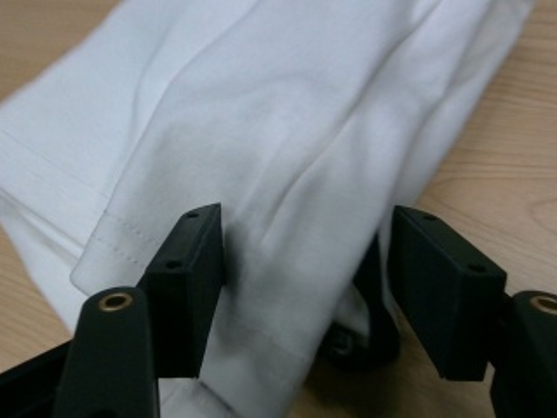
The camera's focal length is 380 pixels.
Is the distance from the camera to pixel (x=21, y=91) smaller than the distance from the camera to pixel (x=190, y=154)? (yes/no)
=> no
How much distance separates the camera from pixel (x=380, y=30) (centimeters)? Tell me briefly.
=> Looking through the camera, pixel (x=380, y=30) is about 13.0 cm away.
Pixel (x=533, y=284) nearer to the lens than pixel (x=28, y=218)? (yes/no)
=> yes
